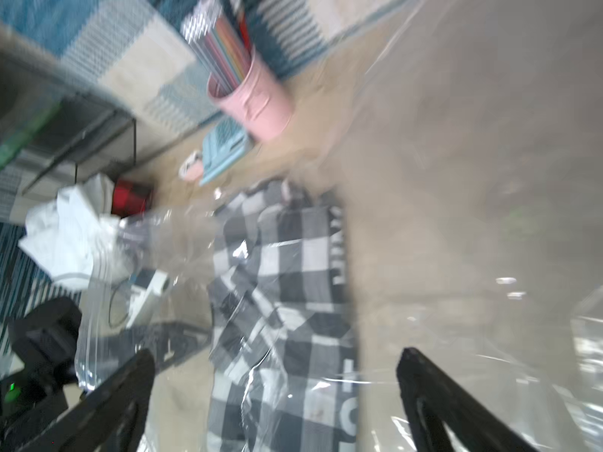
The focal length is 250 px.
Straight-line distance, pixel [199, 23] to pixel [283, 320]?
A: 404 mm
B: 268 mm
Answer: A
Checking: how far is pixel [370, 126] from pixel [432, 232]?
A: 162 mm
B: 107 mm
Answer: A
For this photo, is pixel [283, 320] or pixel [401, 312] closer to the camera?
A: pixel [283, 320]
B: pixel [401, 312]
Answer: B
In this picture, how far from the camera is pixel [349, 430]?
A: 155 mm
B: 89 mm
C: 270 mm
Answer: C
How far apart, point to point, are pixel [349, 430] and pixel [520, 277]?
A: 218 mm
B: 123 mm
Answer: A
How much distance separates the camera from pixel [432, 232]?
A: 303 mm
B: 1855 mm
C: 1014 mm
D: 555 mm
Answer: A
